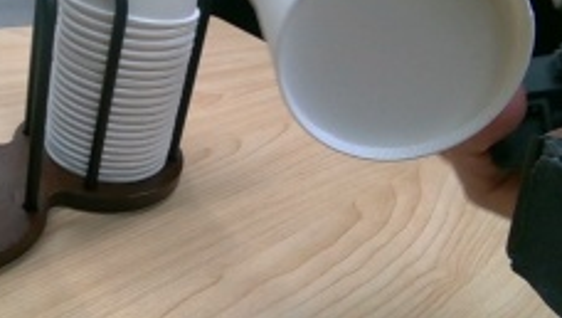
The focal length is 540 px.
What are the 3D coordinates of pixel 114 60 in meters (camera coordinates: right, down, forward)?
(-0.080, -0.048, 0.248)

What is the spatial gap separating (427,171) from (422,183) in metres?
0.027

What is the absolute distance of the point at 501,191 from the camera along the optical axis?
0.669 ft

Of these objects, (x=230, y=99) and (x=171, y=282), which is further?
(x=230, y=99)

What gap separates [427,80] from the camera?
0.433 feet

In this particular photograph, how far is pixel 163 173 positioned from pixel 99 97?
75mm

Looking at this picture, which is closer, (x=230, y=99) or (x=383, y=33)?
(x=383, y=33)

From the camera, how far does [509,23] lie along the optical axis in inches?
4.85

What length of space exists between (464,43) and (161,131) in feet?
0.673

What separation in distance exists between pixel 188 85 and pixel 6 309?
158mm

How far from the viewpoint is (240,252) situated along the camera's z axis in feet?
0.980

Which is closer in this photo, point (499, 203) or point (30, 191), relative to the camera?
point (499, 203)

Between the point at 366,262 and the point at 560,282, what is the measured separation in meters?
0.241

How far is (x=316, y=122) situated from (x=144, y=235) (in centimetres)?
18.2

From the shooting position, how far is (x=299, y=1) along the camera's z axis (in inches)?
4.54

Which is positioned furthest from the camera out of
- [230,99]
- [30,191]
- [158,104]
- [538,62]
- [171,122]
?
[230,99]

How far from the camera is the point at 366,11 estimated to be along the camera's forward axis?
0.121 m

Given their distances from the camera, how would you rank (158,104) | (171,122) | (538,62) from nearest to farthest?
(538,62) < (158,104) < (171,122)

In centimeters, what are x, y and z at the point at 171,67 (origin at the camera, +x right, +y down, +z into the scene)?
(-5.9, -4.9, 27.9)

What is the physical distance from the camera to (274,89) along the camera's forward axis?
20.53 inches

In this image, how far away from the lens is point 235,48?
1.950 feet

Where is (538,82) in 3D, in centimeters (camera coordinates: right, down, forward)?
(8.4, -2.6, 19.4)

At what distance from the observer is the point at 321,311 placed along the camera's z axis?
0.281m
